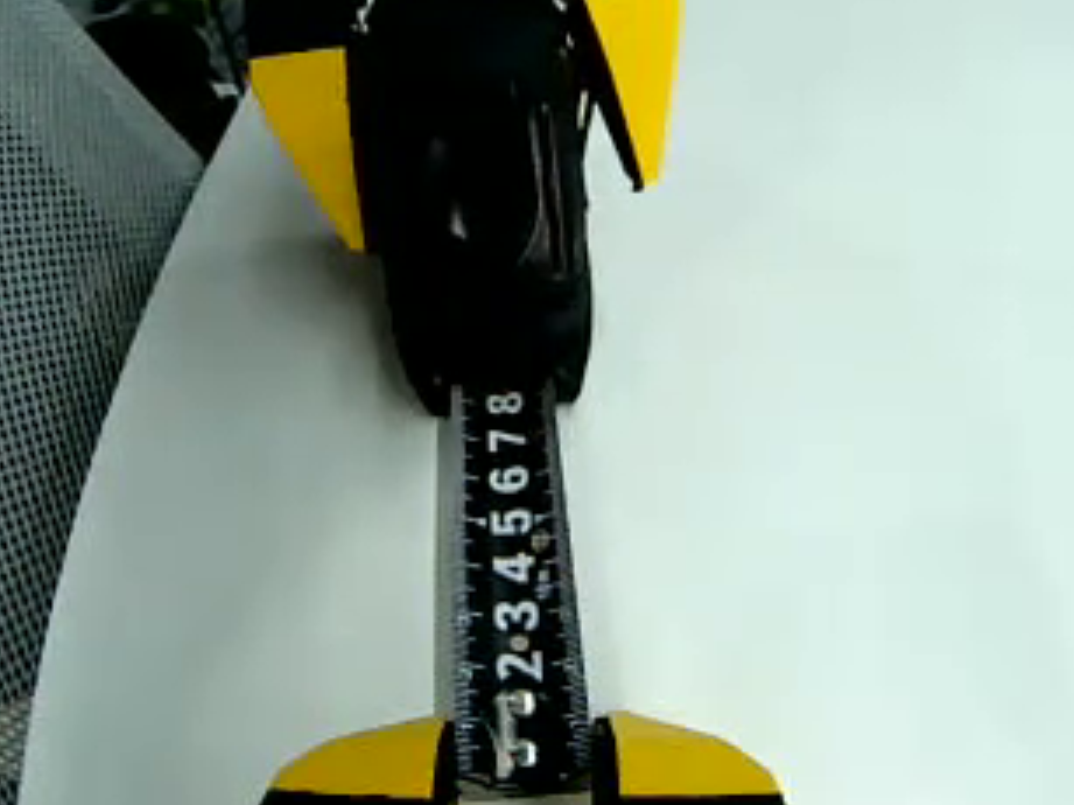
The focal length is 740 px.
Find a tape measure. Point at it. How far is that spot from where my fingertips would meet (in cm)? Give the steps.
Where the fingertips would meet: at (547, 688), depth ≈ 12.5 cm
Tape measure: at (523, 722), depth ≈ 11.5 cm
Forward = object depth - fingertip depth = 11.5 - 12.5 = -1.0 cm
Right of the fingertips ≈ -0.4 cm
Down from the fingertips ≈ 0.2 cm
Distance = √(forward² + right² + down²) = √((-1.0)² + (-0.4)² + 0.2²) = 1.1 cm
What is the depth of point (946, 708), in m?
0.12
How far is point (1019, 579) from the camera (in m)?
0.13
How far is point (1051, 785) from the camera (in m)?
0.10
